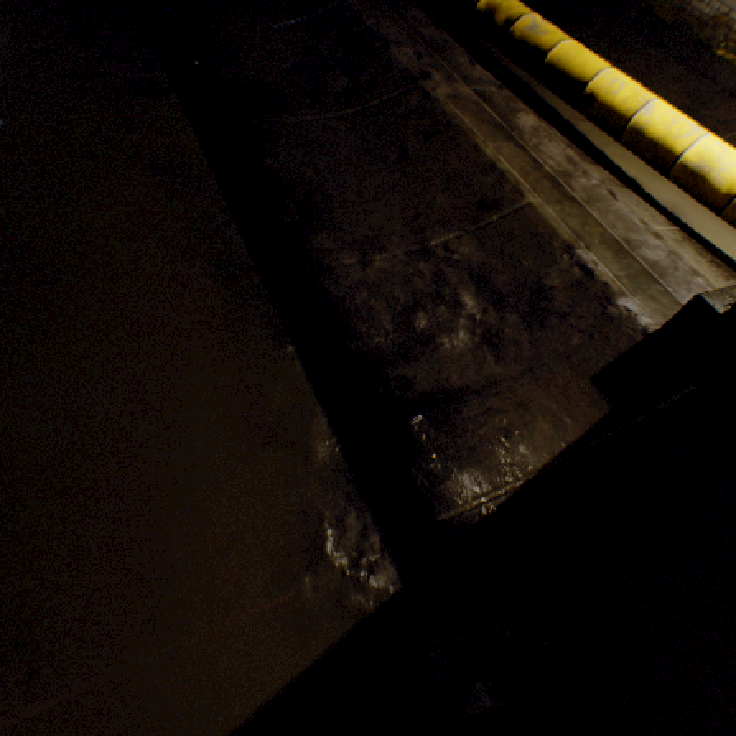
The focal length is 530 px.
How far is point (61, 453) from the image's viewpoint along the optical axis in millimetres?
1787

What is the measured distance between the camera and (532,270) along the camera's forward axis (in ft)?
8.57

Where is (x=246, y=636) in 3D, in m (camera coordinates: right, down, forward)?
(-0.35, 0.77, 1.65)

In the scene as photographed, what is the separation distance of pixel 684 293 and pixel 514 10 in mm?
3378

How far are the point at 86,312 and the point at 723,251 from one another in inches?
186

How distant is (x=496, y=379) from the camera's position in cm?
233

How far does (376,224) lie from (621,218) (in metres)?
1.48

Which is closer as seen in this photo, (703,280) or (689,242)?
(703,280)

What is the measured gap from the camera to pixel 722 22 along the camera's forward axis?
598 cm

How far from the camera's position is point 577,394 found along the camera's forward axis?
2308 millimetres

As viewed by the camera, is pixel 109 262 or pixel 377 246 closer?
pixel 109 262

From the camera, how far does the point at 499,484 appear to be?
2054 mm

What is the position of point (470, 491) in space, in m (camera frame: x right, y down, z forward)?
(0.38, 0.45, 2.01)

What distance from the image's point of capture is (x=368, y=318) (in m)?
2.37

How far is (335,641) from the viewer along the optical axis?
1.72m

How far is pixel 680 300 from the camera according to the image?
104 inches

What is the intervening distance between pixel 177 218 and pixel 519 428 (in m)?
1.90

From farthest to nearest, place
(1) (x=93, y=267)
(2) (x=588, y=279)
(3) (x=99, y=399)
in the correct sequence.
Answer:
1. (2) (x=588, y=279)
2. (1) (x=93, y=267)
3. (3) (x=99, y=399)

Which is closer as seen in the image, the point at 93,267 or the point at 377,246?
the point at 93,267

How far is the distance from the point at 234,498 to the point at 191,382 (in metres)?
0.49

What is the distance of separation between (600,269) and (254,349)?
1730 millimetres

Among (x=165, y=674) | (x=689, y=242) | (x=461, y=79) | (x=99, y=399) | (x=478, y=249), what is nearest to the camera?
(x=165, y=674)

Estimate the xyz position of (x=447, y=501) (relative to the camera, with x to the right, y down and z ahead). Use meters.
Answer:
(0.29, 0.47, 1.96)
